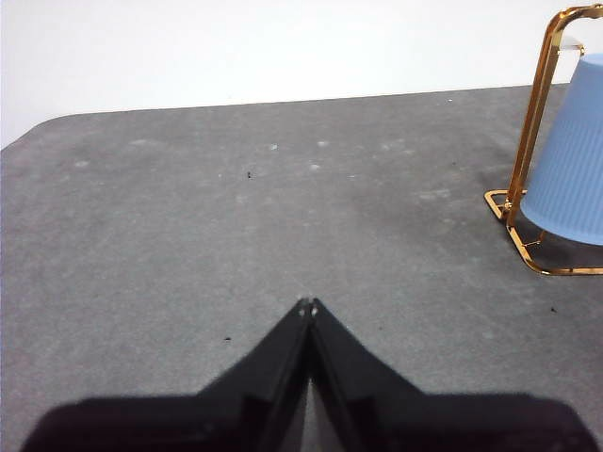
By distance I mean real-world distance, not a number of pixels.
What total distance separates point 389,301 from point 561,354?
109mm

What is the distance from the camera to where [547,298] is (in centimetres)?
30.3

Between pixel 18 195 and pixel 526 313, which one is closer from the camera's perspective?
pixel 526 313

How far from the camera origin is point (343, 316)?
0.977ft

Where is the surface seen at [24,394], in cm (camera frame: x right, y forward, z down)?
(-17.1, 25.8, 10.1)

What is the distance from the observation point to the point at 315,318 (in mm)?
114

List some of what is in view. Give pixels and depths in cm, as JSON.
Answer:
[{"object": "cup rack", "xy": [532, 113], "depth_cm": 32.8}]

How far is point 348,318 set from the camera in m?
0.30

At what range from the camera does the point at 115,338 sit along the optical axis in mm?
292

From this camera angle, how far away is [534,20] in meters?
0.66

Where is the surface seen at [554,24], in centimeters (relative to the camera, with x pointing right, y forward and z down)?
(16.4, 28.6, -13.5)

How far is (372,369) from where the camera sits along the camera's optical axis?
87 mm

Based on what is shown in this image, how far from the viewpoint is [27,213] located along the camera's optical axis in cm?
43.7

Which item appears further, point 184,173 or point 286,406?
point 184,173

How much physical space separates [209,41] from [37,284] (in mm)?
446

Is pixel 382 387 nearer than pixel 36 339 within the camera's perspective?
Yes

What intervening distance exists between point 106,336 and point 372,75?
0.56 metres

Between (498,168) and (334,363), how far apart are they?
0.44 m
